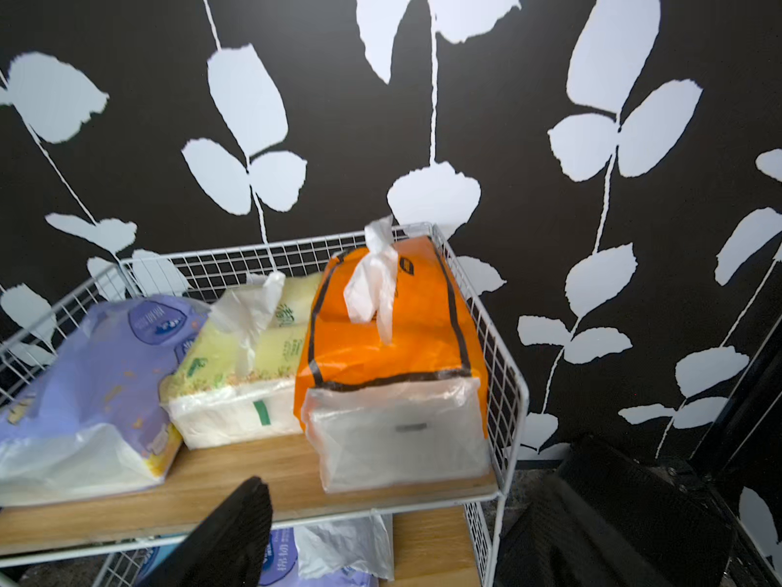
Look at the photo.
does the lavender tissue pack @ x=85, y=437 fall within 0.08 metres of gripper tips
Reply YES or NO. NO
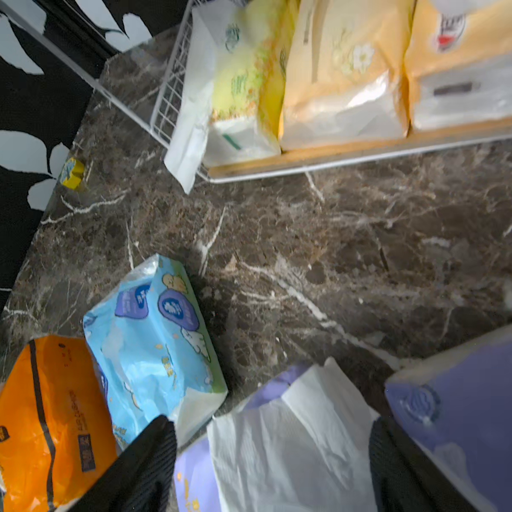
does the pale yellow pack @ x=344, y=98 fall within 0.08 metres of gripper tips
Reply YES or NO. NO
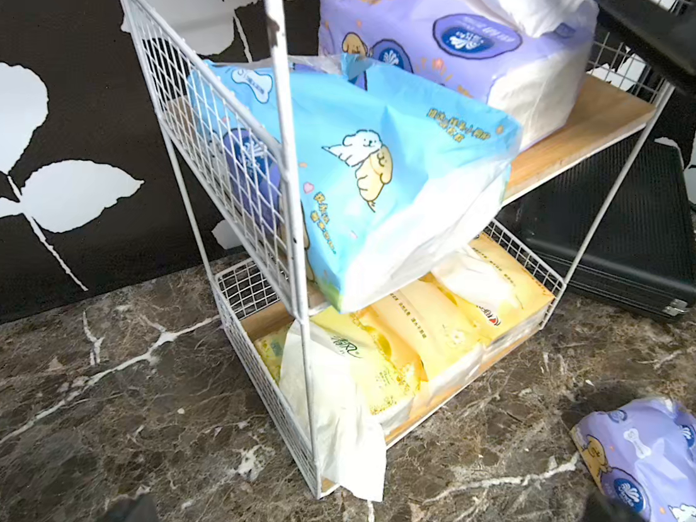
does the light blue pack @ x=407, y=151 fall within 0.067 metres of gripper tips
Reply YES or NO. NO
